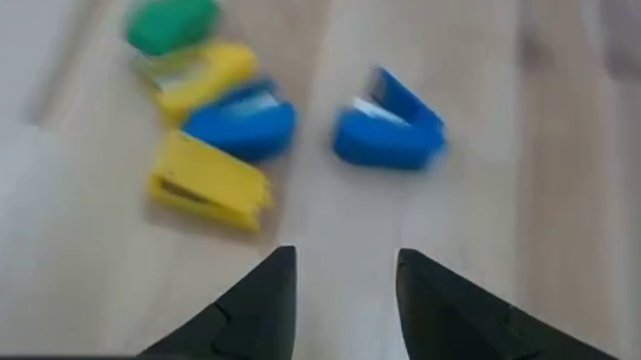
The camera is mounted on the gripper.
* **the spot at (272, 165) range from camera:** 17 cm
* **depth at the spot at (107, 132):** 16 cm
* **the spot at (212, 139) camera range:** 15 cm
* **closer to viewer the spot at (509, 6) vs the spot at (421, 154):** the spot at (421, 154)
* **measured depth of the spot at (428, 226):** 17 cm
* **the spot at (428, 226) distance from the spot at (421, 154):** 3 cm
